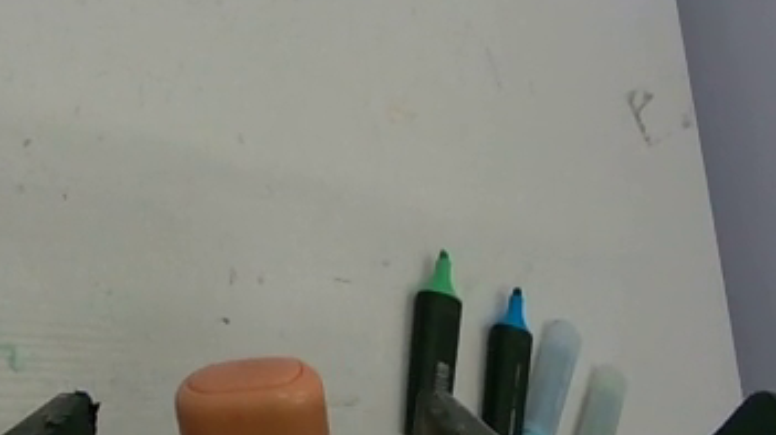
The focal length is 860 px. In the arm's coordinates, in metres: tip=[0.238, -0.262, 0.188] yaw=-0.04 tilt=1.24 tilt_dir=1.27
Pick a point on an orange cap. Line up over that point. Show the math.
Orange cap: at (253, 429)
Spot straight below the gripper: (267, 413)
Gap right in the image ≈ -0.013 m
Gap up in the image ≈ -0.006 m
Image right, in the arm's axes = (cos(yaw), sin(yaw)) = (cos(-0.04), sin(-0.04)) = (0.999, -0.040)
Image up, in the arm's axes = (-sin(yaw), cos(yaw)) = (0.040, 0.999)
Move = gap right × image right + gap up × image up = -0.013 × (0.999, -0.040) + (-0.006) × (0.040, 0.999) = (-0.013, -0.005) m
Target = tip + move = (0.238, -0.262) + (-0.013, -0.005) = (0.225, -0.267) m
Length of the move = √((-0.013)² + (-0.005)²) = 0.014 m
Lined up already (within 0.02 m)? 0.014 < 0.02, so yes
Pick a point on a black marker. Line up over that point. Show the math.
Black marker: at (436, 303)
Spot straight below the gripper: (267, 413)
Gap right in the image ≈ 0.217 m
Gap up in the image ≈ 0.094 m
Image right, in the arm's axes = (cos(yaw), sin(yaw)) = (cos(-0.04), sin(-0.04)) = (0.999, -0.040)
Image up, in the arm's axes = (-sin(yaw), cos(yaw)) = (0.040, 0.999)
Move = gap right × image right + gap up × image up = 0.217 × (0.999, -0.040) + 0.094 × (0.040, 0.999) = (0.221, 0.085) m
Target = tip + move = (0.238, -0.262) + (0.221, 0.085) = (0.459, -0.177) m
Length of the move = √(0.221² + 0.085²) = 0.237 m
Lined up already (within 0.02 m)? 0.237 ≥ 0.02, so no
